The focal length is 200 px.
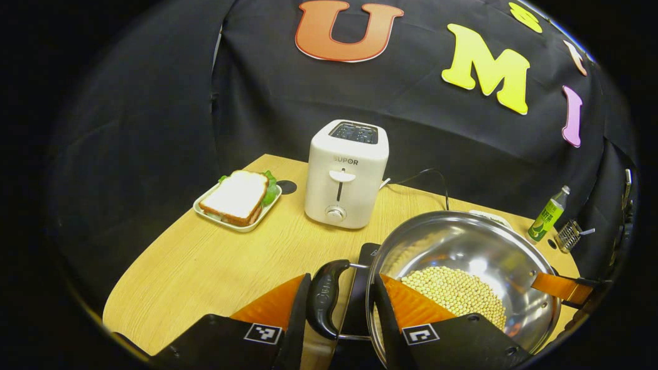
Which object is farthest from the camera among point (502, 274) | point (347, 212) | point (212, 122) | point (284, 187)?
point (212, 122)

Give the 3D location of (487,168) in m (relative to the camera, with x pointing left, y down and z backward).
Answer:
(-0.497, -0.067, -0.490)

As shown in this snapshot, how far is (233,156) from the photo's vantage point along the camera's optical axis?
645 millimetres

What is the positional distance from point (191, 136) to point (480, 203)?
101.8 centimetres

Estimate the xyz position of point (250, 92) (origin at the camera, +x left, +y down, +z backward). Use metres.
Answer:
(0.248, -0.321, -0.525)

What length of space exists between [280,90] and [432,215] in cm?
53.7

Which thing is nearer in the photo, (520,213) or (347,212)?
(347,212)

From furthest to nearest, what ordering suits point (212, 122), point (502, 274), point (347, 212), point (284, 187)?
point (212, 122)
point (284, 187)
point (347, 212)
point (502, 274)

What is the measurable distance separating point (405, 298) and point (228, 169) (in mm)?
734

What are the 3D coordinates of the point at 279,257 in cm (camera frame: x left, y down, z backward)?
(7.0, 11.2, -25.5)

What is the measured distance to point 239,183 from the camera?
0.333m

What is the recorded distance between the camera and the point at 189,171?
1.877ft

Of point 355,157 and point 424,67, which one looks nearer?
point 355,157

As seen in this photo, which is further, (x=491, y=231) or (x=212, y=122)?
(x=212, y=122)

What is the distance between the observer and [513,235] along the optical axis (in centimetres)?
16.8

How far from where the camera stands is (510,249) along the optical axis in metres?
0.167

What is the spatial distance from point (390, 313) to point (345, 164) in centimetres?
21.5

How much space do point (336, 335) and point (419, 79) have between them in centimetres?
60.1

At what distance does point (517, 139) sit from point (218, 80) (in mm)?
1001

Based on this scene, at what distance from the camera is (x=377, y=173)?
10.83 inches

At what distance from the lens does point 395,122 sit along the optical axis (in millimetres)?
508

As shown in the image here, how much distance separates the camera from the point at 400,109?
0.489 meters

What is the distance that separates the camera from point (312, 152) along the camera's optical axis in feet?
0.908
